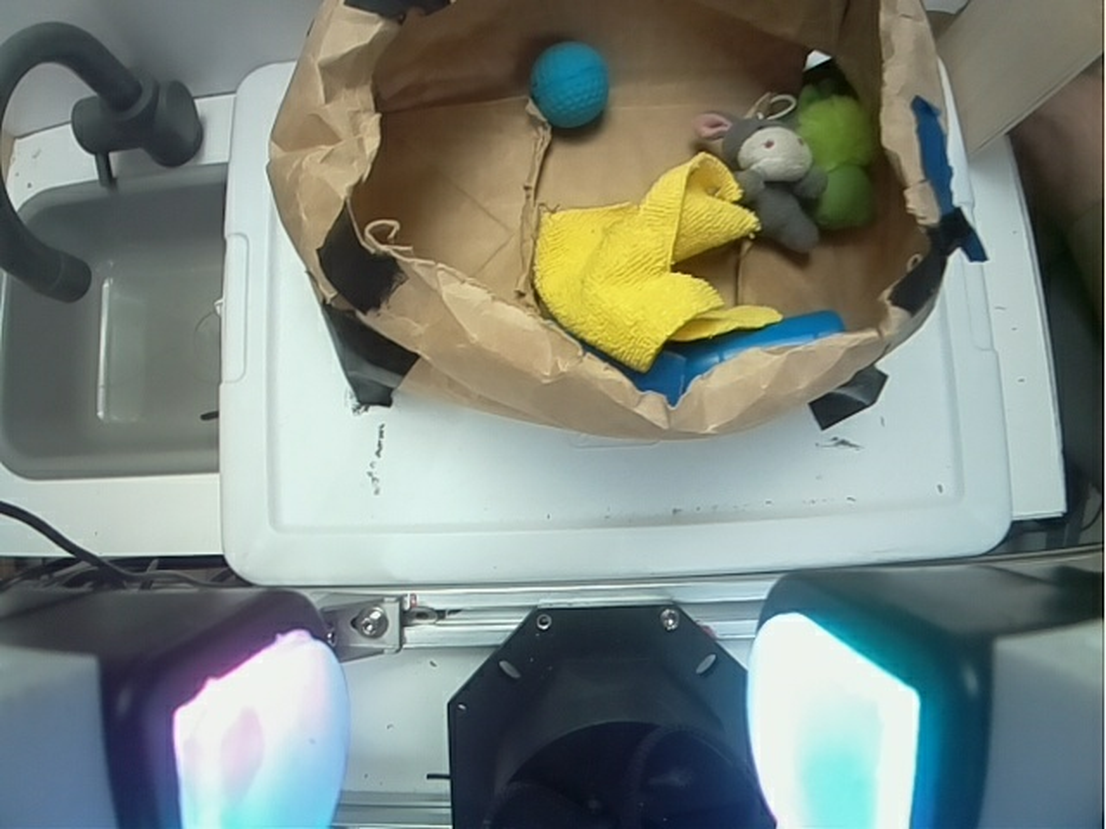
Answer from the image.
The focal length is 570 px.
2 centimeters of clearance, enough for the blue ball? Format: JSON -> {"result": false}
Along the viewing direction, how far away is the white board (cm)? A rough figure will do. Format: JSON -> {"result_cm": 28}
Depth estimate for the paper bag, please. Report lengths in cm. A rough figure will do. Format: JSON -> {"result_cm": 17}
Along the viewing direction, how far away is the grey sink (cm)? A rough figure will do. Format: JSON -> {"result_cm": 38}
